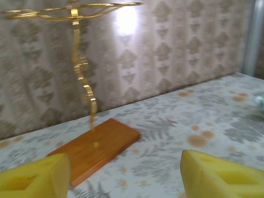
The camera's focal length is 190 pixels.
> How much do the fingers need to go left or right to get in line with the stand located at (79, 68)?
Something like 9.3 centimeters left.
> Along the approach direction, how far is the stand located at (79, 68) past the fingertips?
31.1 centimeters ahead.
